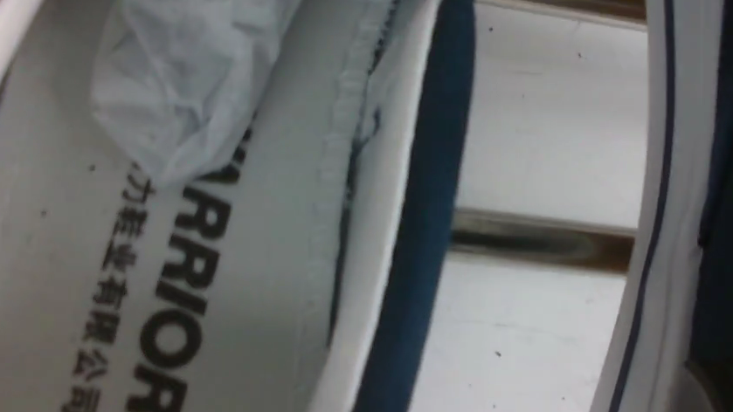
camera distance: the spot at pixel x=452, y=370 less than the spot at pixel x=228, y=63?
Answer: No.
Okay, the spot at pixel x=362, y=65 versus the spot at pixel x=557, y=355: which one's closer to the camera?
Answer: The spot at pixel x=362, y=65.
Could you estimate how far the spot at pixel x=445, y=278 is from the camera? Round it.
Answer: Approx. 23 centimeters.
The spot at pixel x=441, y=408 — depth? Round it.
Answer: Approx. 22 centimeters.
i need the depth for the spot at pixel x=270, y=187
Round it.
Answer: Approx. 14 centimeters.
